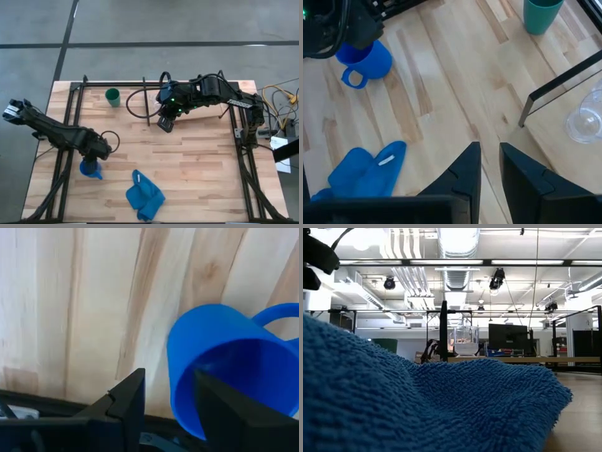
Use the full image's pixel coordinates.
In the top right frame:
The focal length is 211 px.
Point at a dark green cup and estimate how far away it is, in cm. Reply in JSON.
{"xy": [541, 14], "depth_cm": 39.9}
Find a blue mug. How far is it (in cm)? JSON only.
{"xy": [366, 61], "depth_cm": 41.8}
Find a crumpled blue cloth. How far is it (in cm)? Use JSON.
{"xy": [366, 170], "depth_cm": 43.2}
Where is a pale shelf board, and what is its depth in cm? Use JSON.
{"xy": [579, 167], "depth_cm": 35.9}
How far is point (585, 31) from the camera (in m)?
0.468
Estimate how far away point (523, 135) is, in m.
0.429
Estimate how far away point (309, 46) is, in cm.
24.0
